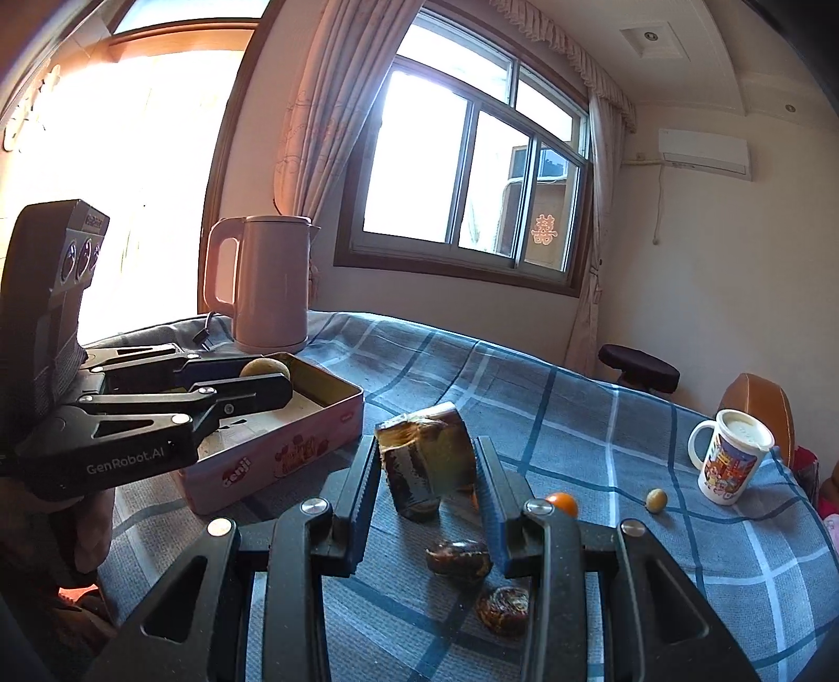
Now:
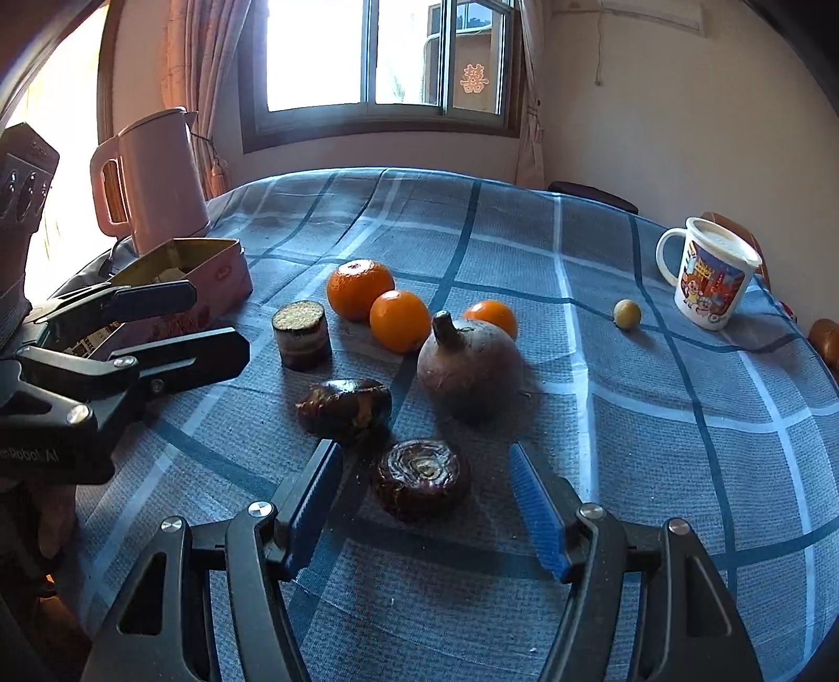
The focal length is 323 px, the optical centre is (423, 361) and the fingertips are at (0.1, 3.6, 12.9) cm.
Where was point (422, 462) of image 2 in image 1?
[515, 600]
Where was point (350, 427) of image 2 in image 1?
[472, 574]
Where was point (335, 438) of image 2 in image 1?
[452, 578]
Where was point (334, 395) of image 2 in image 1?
[467, 553]
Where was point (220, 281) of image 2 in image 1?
[342, 423]
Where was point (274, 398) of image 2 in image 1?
[394, 539]
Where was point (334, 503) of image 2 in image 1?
[444, 620]
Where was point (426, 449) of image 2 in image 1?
[517, 593]
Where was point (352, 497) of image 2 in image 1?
[456, 617]
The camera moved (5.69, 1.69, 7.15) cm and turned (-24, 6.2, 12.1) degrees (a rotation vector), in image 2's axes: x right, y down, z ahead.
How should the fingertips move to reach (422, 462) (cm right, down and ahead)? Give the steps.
In image 1: (515, 600)
Lens distortion: too large to triangulate
Estimated depth: about 11.8 cm
Right of the camera = (x - centre x) * depth / focal length = (422 - 423) * 11.8 / 323 = 0.0 cm
Down from the camera = (y - centre y) * depth / focal length = (462 - 361) * 11.8 / 323 = 3.7 cm
From the fingertips = (right, down, depth) - fingertips = (0.0, 3.7, 11.8) - (0.1, 3.6, 12.9) = (-0.1, 0.1, -1.1) cm
If I closed now, would that point be between the fingertips? yes
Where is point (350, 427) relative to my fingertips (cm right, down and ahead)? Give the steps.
In image 1: (472, 574)
Lens distortion: too large to triangulate
Estimated depth: about 12.6 cm
Right of the camera = (x - centre x) * depth / focal length = (350 - 423) * 12.6 / 323 = -2.8 cm
Down from the camera = (y - centre y) * depth / focal length = (427 - 361) * 12.6 / 323 = 2.6 cm
From the fingertips = (right, down, depth) - fingertips = (-2.8, 2.6, 12.6) - (0.1, 3.6, 12.9) = (-2.9, -1.0, -0.3) cm
If I closed now, would that point be between the fingertips? maybe
